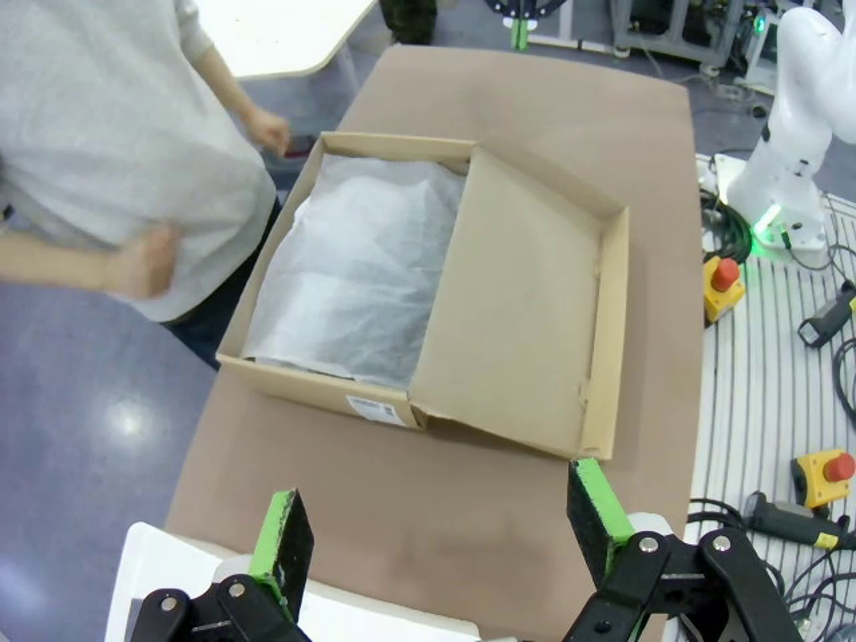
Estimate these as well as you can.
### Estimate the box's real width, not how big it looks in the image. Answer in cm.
My estimate is 44.2 centimeters.

